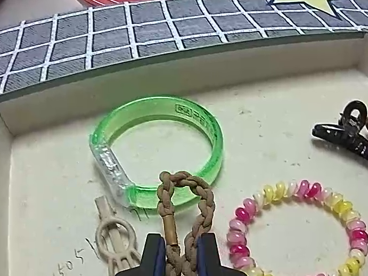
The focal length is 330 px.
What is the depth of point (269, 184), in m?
0.166
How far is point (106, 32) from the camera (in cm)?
29.4
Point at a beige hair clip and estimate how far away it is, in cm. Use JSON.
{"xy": [115, 248], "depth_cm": 15.1}
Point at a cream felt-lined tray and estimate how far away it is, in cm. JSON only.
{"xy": [52, 168], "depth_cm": 18.7}
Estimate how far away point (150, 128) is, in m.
0.203
